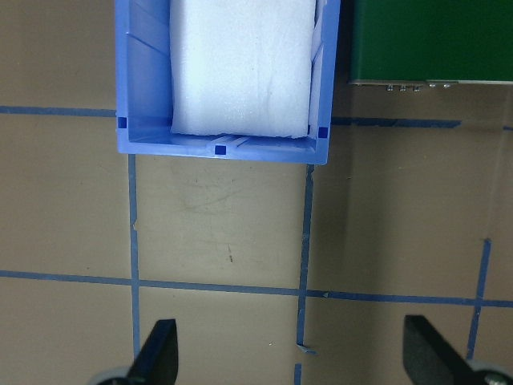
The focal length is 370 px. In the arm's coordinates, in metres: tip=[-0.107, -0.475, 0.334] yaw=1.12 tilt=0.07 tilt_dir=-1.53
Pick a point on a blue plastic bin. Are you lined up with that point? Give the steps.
Blue plastic bin: pixel (143, 62)
Going straight down, the gripper lands at: (284, 199)
Error right in the image ≈ -0.140 m
Error up in the image ≈ 0.160 m
Image right, in the arm's axes = (cos(yaw), sin(yaw)) = (cos(1.12), sin(1.12)) = (0.436, 0.900)
Image up, in the arm's axes = (-sin(yaw), cos(yaw)) = (-0.900, 0.436)
Move = error right · image right + error up · image up = -0.140 · (0.436, 0.900) + 0.160 · (-0.900, 0.436) = (-0.205, -0.056) m
Goal = tip + move = (-0.107, -0.475) + (-0.205, -0.056) = (-0.312, -0.531) m
Length of the move = √((-0.205)² + (-0.056)²) = 0.213 m
Lined up (within 0.02 m)? 0.213 ≥ 0.02, so no
